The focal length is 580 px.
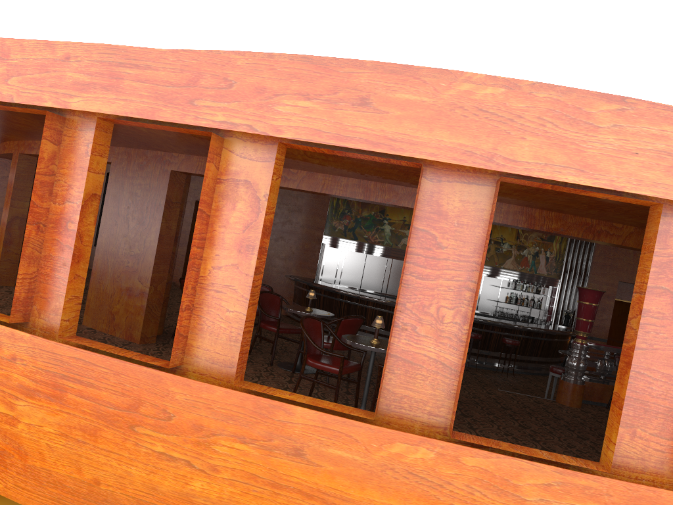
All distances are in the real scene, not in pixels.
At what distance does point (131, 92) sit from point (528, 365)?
37.3 feet

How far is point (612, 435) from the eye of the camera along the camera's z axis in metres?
3.11

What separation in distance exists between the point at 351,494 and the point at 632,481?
1.55 m

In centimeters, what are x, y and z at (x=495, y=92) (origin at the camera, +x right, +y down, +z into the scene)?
(84, -89, 309)

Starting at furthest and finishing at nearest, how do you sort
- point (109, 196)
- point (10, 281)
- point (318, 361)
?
point (10, 281)
point (109, 196)
point (318, 361)

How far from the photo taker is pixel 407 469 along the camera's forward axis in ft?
10.3

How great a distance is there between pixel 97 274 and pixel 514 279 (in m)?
11.0

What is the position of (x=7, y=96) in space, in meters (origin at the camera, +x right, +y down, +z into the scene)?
(-2.22, -1.10, 3.93)

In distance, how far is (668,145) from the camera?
298 cm

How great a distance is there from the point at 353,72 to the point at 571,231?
10.9 feet

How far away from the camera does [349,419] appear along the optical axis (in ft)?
10.5

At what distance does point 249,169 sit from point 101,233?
14.2 ft

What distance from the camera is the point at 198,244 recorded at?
3.57 m

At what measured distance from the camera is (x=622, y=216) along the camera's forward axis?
5.06 m

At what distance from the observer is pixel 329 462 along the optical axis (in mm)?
3208

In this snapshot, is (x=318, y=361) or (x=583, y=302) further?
(x=583, y=302)

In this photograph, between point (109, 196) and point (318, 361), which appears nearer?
point (318, 361)

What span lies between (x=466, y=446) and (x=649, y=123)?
198 centimetres

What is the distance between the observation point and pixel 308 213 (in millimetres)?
15028

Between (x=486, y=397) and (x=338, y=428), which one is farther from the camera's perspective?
(x=486, y=397)

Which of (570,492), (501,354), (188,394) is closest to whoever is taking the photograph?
(570,492)

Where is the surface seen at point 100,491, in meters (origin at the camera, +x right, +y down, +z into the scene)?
(-1.44, 1.40, 3.54)

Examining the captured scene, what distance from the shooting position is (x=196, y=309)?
11.9 feet
